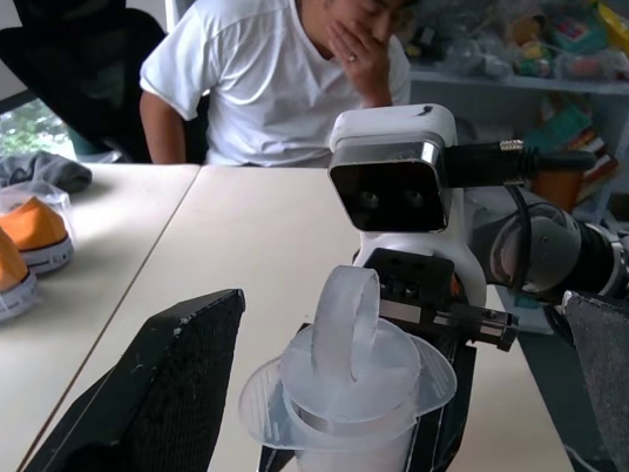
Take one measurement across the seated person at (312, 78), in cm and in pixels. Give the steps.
Physical span: about 56.7 cm
Edges: (140, 78), (410, 78)
Span in the image = 410 - 140 = 270 px
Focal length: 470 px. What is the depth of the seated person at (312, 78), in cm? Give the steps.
Depth = focal length * physical span / span in the image = 470 * 56.7 / 270 = 98.7 cm
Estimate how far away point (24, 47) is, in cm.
99.4
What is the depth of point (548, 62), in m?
1.454
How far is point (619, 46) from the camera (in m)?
1.423
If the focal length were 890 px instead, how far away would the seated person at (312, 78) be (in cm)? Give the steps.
Depth = focal length * physical span / span in the image = 890 * 56.7 / 270 = 186.9 cm
